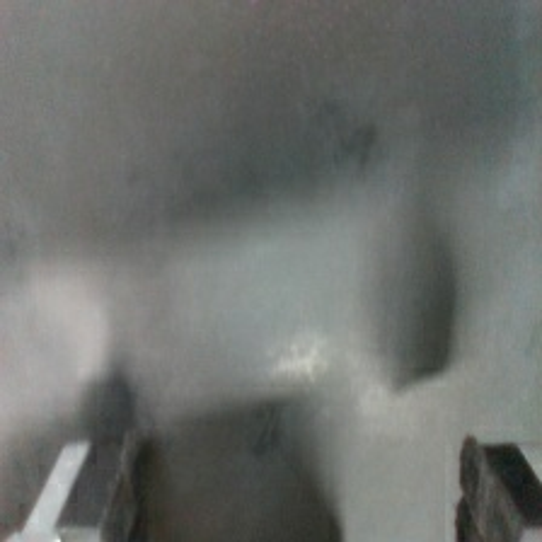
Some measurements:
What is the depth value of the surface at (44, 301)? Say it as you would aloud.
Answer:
seventy-four millimetres
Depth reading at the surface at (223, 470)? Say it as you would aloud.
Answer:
ninety-one millimetres
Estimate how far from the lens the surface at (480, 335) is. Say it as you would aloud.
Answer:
ninety-three millimetres
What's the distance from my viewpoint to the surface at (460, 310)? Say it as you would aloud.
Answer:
ninety millimetres
